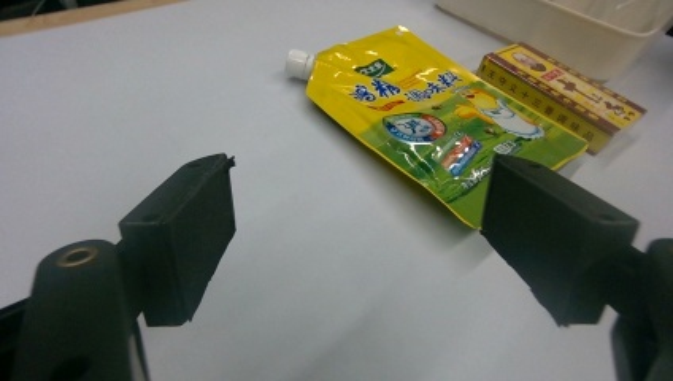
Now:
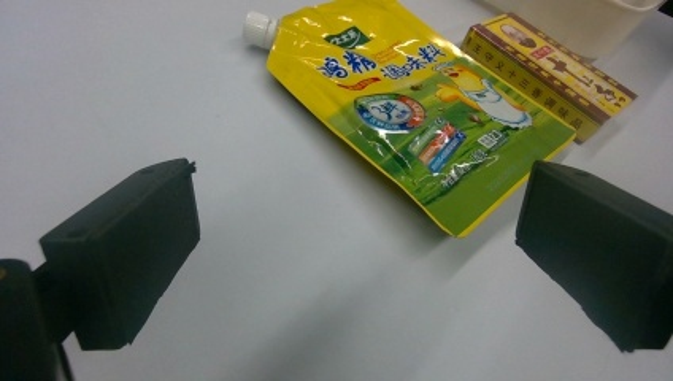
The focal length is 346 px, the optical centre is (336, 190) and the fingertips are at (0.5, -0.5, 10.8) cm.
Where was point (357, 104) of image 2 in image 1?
[386, 122]
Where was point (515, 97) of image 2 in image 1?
[528, 114]
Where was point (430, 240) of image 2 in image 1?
[455, 236]
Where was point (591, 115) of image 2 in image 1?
[601, 128]
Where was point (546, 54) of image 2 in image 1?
[556, 77]
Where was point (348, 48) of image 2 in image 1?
[375, 77]
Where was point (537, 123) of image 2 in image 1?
[550, 136]
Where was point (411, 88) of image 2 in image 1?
[433, 107]
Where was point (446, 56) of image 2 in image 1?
[463, 81]
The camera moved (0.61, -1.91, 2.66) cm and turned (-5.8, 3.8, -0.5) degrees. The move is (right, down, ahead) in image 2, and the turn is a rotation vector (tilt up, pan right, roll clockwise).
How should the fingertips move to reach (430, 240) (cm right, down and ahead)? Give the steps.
Match in image 1: (455, 236)
Lens distortion: small
Without the rotation = (455, 236) rotated by (5.8, -3.8, 0.5) degrees = (429, 201)
Shift in y = 201 - 240 = -39 px
Pixels from centre = 201 - 190 = 11 px
Depth = (focal length · move down - pixels from centre · move ahead) / shift = (346 · (-1.91) - 11 · 2.66) / (-39) = (-660.86 - 29.26) / (-39) = -690.12 / (-39) = 17.7 cm
Right of the camera = (x - centre x) · depth / focal length = (430 - 336) · 17.7 / 346 = 4.8 cm
Down from the camera = (y - centre y) · depth / focal length = (240 - 190) · 17.7 / 346 = 2.6 cm
Offset = (right, down, depth) - fingertips = (4.8, 2.6, 17.7) - (0.5, -0.5, 10.8) = (4.3, 3.1, 6.9) cm
Would the fingertips close on that exact spot? no
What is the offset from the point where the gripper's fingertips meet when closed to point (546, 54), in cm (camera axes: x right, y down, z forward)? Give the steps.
Match in image 1: (556, 77)
Lens distortion: small
Without the rotation = (556, 77) rotated by (5.8, -3.8, 0.5) degrees = (534, 44)
Shift in x = 534 - 546 = -12 px
Pixels from centre = 534 - 336 = 198 px
Depth = (focal length · move right - pixels from centre · move ahead) / shift = (346 · 0.61 - 198 · 2.66) / (-12) = (211.06 - 526.68) / (-12) = -315.62 / (-12) = 26.3 cm
Right of the camera ≈ 16.2 cm
Down from the camera ≈ -10.5 cm
Offset = (right, down, depth) - fingertips = (16.2, -10.5, 26.3) - (0.5, -0.5, 10.8) = (15.7, -10.0, 15.5) cm
Would the fingertips close on that exact spot? no
